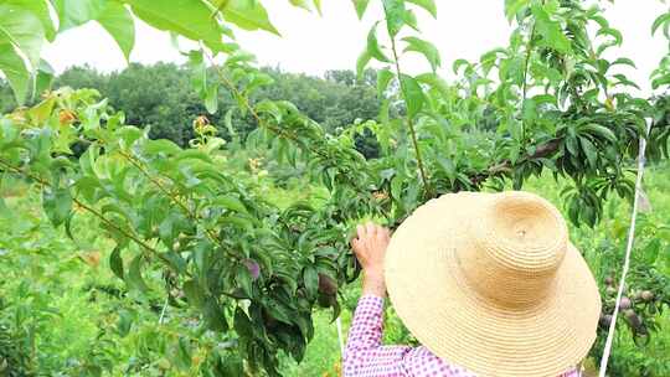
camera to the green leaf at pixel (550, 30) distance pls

Around 2.20 m

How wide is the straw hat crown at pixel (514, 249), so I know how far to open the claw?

Around 0.19 m

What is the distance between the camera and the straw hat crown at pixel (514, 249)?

Around 2.03 m

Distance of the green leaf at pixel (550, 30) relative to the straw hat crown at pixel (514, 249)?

Around 0.44 m

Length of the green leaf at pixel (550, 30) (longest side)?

Around 0.10 m

